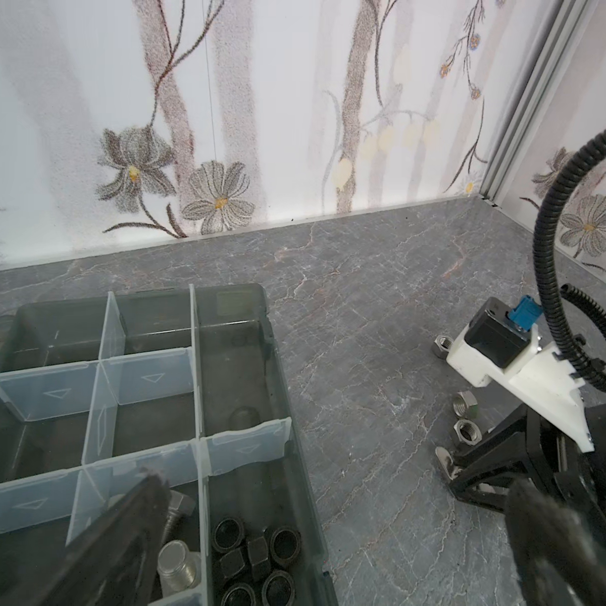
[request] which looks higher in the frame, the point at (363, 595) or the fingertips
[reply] The fingertips.
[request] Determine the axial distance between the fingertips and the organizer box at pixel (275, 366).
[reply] ~16.6 cm.
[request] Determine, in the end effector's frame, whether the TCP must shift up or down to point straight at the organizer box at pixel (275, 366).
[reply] Down.
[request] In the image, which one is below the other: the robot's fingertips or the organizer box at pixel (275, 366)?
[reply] The robot's fingertips.
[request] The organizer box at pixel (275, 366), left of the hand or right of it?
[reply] Left.
